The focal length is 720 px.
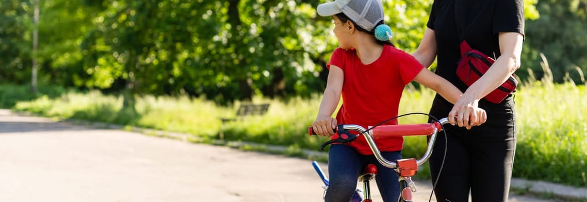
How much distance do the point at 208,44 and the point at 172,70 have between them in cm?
356

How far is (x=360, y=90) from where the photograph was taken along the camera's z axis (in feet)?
10.5

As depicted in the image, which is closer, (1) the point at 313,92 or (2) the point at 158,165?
(2) the point at 158,165

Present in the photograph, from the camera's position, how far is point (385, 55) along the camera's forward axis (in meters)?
3.18

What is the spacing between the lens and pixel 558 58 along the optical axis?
1211 inches

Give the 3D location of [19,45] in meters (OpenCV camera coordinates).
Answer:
(-18.00, -3.63, 47.44)

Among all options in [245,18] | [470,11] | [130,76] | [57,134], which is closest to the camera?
[470,11]

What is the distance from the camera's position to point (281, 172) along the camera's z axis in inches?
362

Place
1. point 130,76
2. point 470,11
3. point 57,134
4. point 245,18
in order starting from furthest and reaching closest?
point 130,76
point 245,18
point 57,134
point 470,11

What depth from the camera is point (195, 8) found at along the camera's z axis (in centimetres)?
2011

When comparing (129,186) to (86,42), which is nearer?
(129,186)

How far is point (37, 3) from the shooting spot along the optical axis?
124 feet

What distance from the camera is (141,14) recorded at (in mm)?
20266

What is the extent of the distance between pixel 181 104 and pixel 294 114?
816cm

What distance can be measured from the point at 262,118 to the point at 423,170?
671 cm

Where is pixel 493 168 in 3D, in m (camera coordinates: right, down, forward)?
(0.80, 0.27, 2.89)

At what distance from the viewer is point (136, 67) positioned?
2256 centimetres

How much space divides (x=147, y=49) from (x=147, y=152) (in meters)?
10.3

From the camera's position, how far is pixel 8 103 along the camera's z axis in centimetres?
3594

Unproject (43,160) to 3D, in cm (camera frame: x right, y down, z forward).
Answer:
(-352, 83, 1015)

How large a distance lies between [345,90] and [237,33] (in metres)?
15.9

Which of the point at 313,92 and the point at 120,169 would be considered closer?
the point at 120,169

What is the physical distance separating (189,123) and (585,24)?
71.6ft
